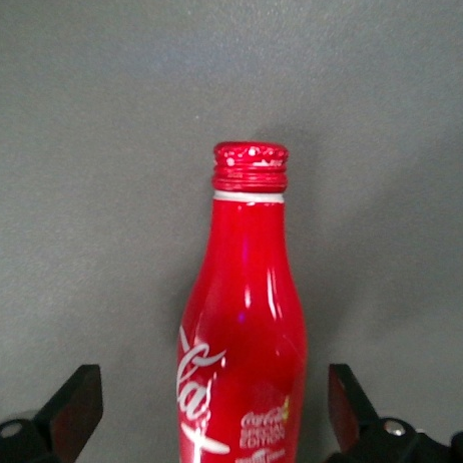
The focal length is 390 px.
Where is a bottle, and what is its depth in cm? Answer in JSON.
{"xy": [243, 331], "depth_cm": 12.4}
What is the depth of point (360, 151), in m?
0.17
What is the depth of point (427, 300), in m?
0.18
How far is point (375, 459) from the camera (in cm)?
8.4
